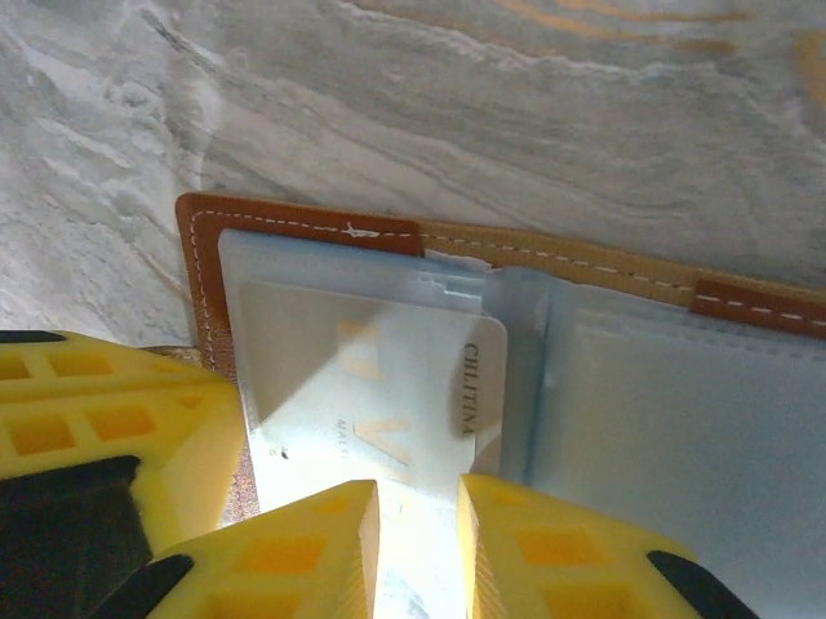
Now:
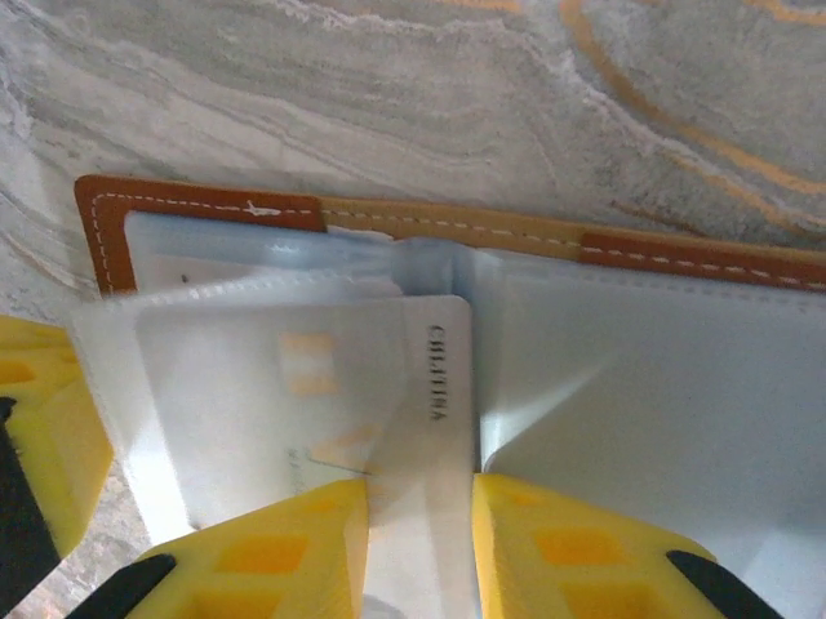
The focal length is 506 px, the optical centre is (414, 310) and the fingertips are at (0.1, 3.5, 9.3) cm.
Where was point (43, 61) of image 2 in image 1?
[200, 96]
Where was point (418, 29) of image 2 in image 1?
[611, 71]
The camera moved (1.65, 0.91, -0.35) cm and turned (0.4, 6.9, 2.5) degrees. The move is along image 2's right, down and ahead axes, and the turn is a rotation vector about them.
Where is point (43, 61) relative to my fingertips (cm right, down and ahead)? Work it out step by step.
In image 1: (200, 96)
Lens distortion: small
Corrected for the turn = (200, 96) rotated by (-0.4, -6.9, -2.5) degrees = (115, 98)
Disparity in x = 115 - 43 = 72 px
Pixels from centre = 115 - 414 = -299 px
Depth = (focal length * move right - pixels from centre * move ahead) / disparity = (506 * 1.65 - (-299) * (-0.35)) / 72 = (834.9 - 104.65) / 72 = 730.25 / 72 = 10.1 cm
Right of the camera = (x - centre x) * depth / focal length = (43 - 414) * 10.1 / 506 = -7.4 cm
Down from the camera = (y - centre y) * depth / focal length = (61 - 310) * 10.1 / 506 = -5.0 cm
From the fingertips = (right, down, depth) - fingertips = (-7.4, -5.0, 10.1) - (0.1, 3.5, 9.3) = (-7.5, -8.5, 0.8) cm
Between the fingers? no
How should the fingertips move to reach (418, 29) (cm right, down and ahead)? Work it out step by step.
In image 1: (611, 71)
Lens distortion: small
Corrected for the turn = (611, 71) rotated by (-0.4, -6.9, -2.5) degrees = (533, 77)
Disparity in x = 533 - 418 = 115 px
Pixels from centre = 533 - 414 = 119 px
Depth = (focal length * move right - pixels from centre * move ahead) / disparity = (506 * 1.65 - 119 * (-0.35)) / 115 = (834.9 - (-41.65)) / 115 = 876.55 / 115 = 7.6 cm
Right of the camera = (x - centre x) * depth / focal length = (418 - 414) * 7.6 / 506 = 0.1 cm
Down from the camera = (y - centre y) * depth / focal length = (29 - 310) * 7.6 / 506 = -4.2 cm
From the fingertips = (right, down, depth) - fingertips = (0.1, -4.2, 7.6) - (0.1, 3.5, 9.3) = (0.0, -7.7, -1.7) cm
Between the fingers? no
